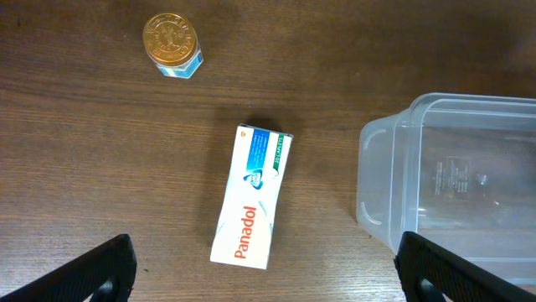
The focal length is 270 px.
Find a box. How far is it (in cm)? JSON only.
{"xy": [243, 239], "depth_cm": 23.5}
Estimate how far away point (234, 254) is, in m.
0.23
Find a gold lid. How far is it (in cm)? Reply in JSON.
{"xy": [170, 38], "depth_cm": 20.6}
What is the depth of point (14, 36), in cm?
23.6
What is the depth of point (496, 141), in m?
0.30
